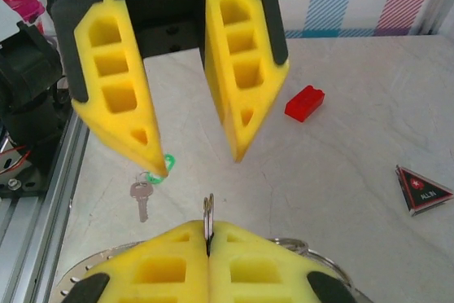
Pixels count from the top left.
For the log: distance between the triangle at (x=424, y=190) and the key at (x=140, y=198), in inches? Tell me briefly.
Estimated: 13.2 in.
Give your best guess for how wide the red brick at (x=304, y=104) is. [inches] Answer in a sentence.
It measures about 1.4 in.
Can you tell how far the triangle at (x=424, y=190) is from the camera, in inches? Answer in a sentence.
It's 14.7 in away.
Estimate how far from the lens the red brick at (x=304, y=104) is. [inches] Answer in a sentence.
I'd say 18.6 in.
